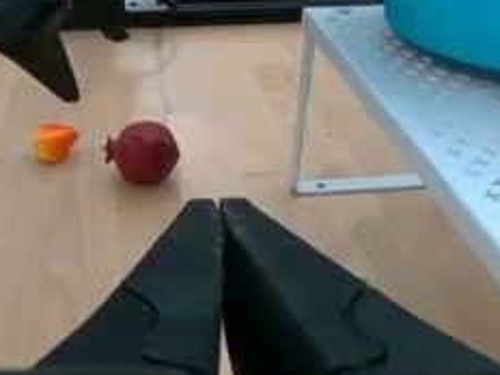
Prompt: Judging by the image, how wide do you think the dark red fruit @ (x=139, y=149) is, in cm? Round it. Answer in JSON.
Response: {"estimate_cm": 5}

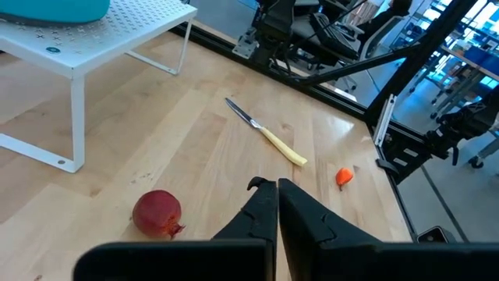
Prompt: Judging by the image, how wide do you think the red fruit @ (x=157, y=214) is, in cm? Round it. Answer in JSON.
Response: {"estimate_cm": 5}

